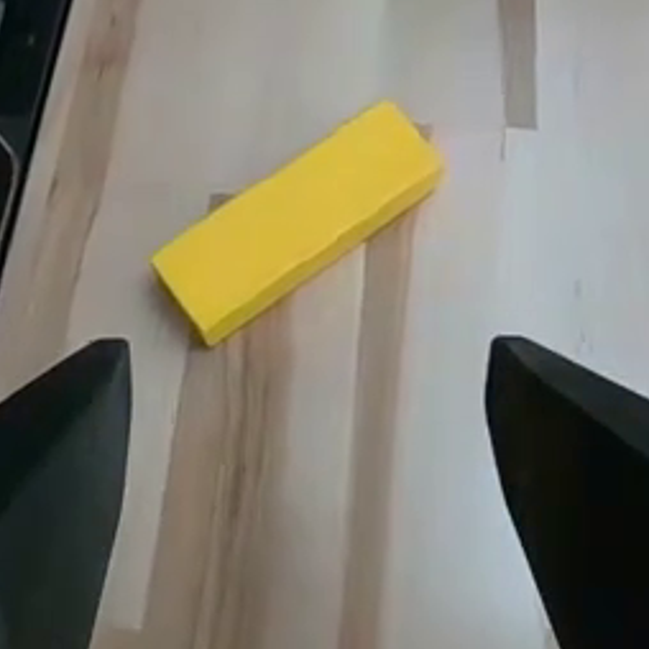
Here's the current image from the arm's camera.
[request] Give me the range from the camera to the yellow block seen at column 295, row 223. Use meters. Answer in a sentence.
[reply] From where the picture was taken, the yellow block seen at column 295, row 223 is about 0.206 m away.
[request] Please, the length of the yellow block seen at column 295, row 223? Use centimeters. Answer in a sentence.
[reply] The longest side of the yellow block seen at column 295, row 223 is approximately 7.6 cm.
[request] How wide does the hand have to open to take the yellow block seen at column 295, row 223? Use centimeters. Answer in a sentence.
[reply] The true width of the yellow block seen at column 295, row 223 is 2.8 cm.
